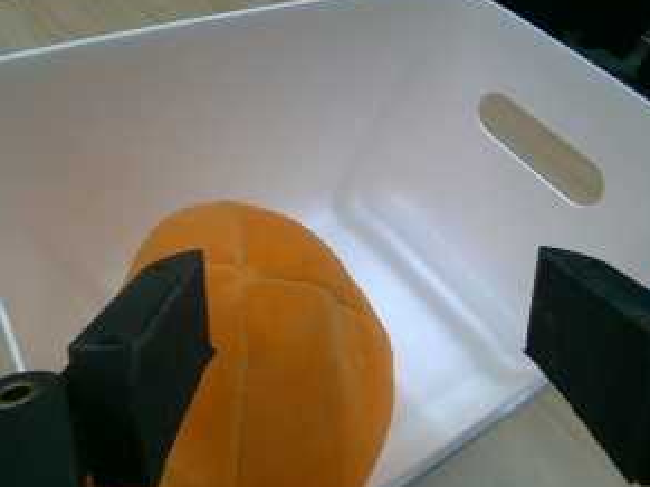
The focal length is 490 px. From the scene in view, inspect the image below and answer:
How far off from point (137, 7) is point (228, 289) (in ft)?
1.505

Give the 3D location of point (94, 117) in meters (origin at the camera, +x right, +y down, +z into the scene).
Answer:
(-0.092, -0.051, 0.194)

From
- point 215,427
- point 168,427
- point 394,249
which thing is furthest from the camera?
point 394,249

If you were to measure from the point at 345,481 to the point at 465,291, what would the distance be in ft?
0.618

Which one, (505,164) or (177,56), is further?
(505,164)

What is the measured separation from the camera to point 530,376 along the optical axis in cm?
27.6

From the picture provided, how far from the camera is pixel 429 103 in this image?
0.286 metres

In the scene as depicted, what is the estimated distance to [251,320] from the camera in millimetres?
115

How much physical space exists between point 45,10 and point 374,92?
35.7cm

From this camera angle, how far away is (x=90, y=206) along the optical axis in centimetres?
22.3

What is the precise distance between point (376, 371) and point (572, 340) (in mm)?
77

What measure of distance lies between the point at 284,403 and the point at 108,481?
5.8 centimetres

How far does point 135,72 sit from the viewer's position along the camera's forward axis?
7.56 inches

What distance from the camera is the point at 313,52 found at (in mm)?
240

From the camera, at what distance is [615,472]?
253 mm

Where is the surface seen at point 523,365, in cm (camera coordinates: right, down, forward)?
(11.6, 7.1, 28.1)

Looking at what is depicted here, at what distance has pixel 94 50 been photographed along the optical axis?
0.176 meters

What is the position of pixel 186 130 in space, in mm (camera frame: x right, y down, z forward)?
(-65, -53, 227)

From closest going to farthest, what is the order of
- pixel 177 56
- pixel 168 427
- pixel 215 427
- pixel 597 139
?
pixel 168 427 < pixel 215 427 < pixel 177 56 < pixel 597 139

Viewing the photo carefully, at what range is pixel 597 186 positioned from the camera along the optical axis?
40.5 cm

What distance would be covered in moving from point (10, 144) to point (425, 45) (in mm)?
206

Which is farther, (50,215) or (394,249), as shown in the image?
(394,249)

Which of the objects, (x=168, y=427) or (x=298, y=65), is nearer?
(x=168, y=427)
